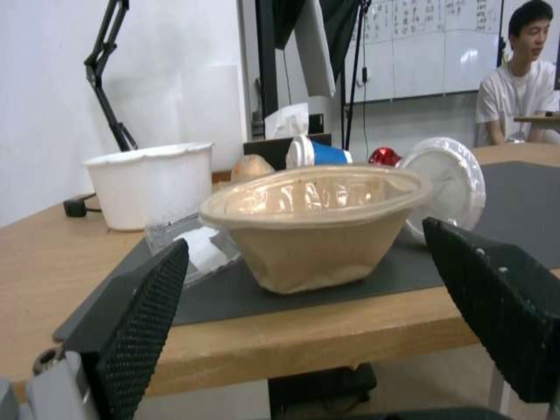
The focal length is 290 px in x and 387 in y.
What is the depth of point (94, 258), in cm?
35.8
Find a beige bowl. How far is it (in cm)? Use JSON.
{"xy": [310, 228], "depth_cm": 18.4}
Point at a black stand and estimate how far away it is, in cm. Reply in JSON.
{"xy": [104, 47], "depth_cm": 58.6}
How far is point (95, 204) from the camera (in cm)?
63.2
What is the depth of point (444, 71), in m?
2.492
